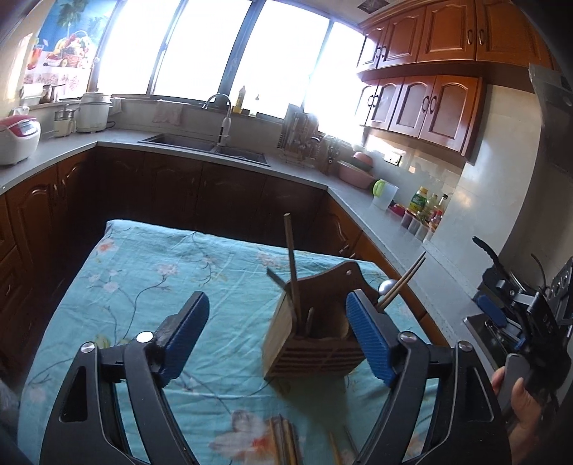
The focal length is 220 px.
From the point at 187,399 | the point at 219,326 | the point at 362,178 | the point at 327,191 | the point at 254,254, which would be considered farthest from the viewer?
the point at 362,178

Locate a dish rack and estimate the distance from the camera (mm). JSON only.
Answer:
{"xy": [301, 140], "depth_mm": 1413}

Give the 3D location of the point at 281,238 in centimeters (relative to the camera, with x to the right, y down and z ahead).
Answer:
(3.1, 1.7, 132.2)

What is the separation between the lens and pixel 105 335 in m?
0.22

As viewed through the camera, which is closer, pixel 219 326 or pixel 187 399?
pixel 187 399

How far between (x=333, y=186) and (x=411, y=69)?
878 millimetres

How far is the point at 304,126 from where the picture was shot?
1.39 m

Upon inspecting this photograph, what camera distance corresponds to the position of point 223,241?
0.52m

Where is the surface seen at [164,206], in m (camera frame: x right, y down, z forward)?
(-0.627, -0.163, 1.131)

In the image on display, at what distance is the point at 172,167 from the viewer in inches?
40.96

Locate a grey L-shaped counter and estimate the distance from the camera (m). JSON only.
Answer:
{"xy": [400, 229], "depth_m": 0.965}

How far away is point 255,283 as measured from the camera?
43.6cm

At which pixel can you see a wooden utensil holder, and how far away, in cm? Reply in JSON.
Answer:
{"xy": [311, 343], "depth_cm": 22.3}

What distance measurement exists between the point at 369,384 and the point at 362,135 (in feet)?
6.32

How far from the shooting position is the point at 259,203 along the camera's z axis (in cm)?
121.2

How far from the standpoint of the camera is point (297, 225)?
1.31m

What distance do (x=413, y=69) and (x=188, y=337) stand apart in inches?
55.32

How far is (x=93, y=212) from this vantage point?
1006 millimetres

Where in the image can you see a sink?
(203, 146)

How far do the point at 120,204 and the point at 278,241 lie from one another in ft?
3.25

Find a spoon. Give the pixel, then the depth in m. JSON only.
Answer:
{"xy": [388, 286], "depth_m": 0.281}

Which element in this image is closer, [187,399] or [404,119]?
[187,399]

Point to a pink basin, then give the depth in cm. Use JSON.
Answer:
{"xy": [353, 174], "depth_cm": 149.6}
